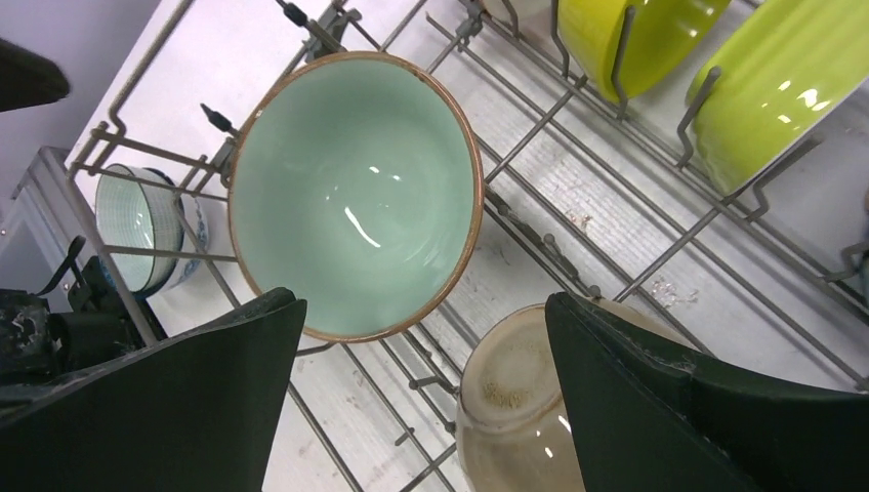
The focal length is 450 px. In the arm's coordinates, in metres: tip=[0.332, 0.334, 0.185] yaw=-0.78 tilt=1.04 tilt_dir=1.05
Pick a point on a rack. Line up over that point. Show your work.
Rack: at (426, 364)
Spot straight below the gripper: (444, 299)
Offset right in the picture ≈ -0.075 m
Offset up in the picture ≈ -0.049 m
Picture right, in the arm's axes = (cos(yaw), sin(yaw)) = (cos(-0.78), sin(-0.78)) = (0.711, -0.703)
Picture up, in the arm's axes = (-sin(yaw), cos(yaw)) = (0.703, 0.711)
Move = offset right × picture right + offset up × picture up = -0.075 × (0.711, -0.703) + (-0.049) × (0.703, 0.711) = (-0.088, 0.018) m
Target = tip + move = (0.332, 0.334) + (-0.088, 0.018) = (0.244, 0.352) m
Distance to move = √((-0.088)² + 0.018²) = 0.090 m
Lined up to begin with (within 0.02 m)? 0.090 ≥ 0.02, so no
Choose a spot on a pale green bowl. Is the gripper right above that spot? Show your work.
Pale green bowl: at (357, 190)
Spot straight below the gripper: (444, 299)
Offset right in the picture ≈ -0.055 m
Offset up in the picture ≈ 0.053 m
Picture right, in the arm's axes = (cos(yaw), sin(yaw)) = (cos(-0.78), sin(-0.78)) = (0.711, -0.703)
Picture up, in the arm's axes = (-sin(yaw), cos(yaw)) = (0.703, 0.711)
Move = offset right × picture right + offset up × picture up = -0.055 × (0.711, -0.703) + 0.053 × (0.703, 0.711) = (-0.002, 0.076) m
Target = tip + move = (0.332, 0.334) + (-0.002, 0.076) = (0.330, 0.410) m
Distance to move = √((-0.002)² + 0.076²) = 0.076 m
Lined up (within 0.02 m)? 0.076 ≥ 0.02, so no
